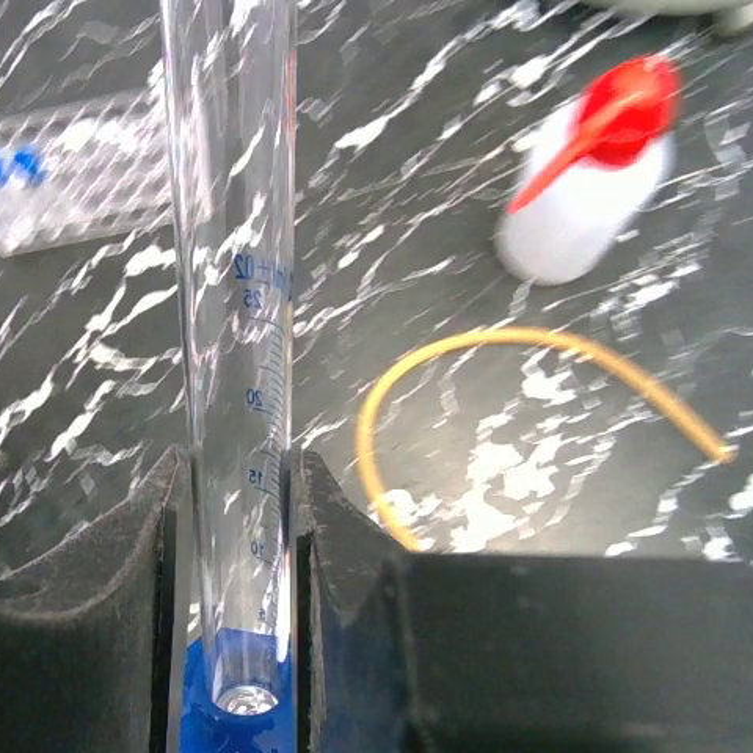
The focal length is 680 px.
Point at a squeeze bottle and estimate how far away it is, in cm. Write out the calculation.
Location: (595, 171)
Edges: (539, 125), (640, 207)
Apparent size = sqrt((640 - 539)^2 + (207 - 125)^2) = 130 px
Real size ≈ 5.9 cm
Depth = focal length * real size / apparent size = 680 * 5.9 / 130 = 30.9 cm
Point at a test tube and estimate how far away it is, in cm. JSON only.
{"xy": [226, 35], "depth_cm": 9.3}
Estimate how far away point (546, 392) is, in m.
0.383
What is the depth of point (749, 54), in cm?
40.4
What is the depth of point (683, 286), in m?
0.383
